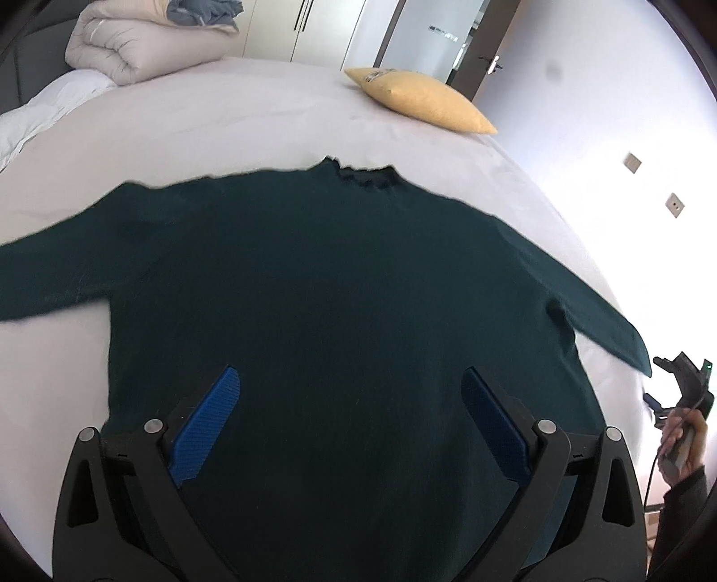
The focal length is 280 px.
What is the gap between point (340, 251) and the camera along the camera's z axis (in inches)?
9.90

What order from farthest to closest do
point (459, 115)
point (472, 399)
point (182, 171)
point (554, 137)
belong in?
point (554, 137), point (459, 115), point (182, 171), point (472, 399)

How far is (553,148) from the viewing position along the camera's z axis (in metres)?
1.369

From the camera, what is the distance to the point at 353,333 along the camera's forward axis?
0.203 meters

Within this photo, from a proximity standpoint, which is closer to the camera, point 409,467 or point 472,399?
point 472,399

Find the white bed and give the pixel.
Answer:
(251, 112)

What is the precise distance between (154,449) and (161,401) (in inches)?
3.90

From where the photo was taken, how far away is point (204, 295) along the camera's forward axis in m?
0.187

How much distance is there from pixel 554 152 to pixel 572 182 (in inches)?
10.96

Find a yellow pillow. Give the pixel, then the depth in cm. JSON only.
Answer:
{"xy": [421, 101], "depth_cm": 64.1}

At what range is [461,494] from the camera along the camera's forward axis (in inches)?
5.52

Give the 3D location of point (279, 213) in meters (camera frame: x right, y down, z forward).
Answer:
(-0.072, -0.073, 0.261)

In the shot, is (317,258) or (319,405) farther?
(317,258)

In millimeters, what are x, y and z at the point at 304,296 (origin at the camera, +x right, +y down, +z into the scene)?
(-36, 7, 211)

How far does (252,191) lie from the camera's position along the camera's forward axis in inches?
10.69

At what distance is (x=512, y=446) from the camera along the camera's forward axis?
0.067 meters

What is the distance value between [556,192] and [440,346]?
6.232 ft

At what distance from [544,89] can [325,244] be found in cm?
234.2

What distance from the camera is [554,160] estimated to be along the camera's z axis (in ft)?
4.534

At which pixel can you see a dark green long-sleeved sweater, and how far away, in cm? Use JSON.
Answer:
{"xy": [340, 291], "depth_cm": 22.3}
